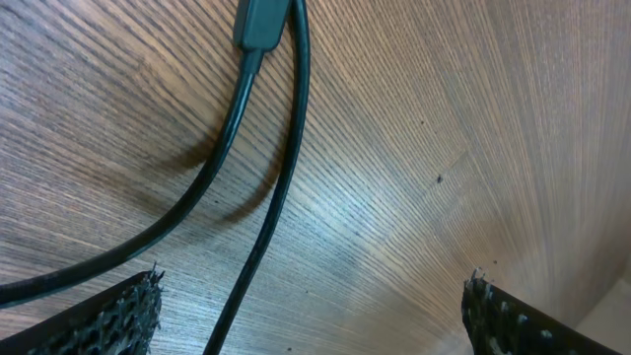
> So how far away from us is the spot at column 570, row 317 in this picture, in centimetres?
Estimated at 69.0 centimetres.
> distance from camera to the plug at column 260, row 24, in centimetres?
The depth is 10.6 centimetres.
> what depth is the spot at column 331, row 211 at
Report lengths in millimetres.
171 millimetres, roughly.
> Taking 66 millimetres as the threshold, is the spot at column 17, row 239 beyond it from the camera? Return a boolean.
True
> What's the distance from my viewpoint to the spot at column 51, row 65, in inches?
Roughly 3.5 inches from the viewpoint.
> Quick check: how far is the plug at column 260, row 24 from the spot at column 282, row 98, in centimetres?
approx 3.0 centimetres
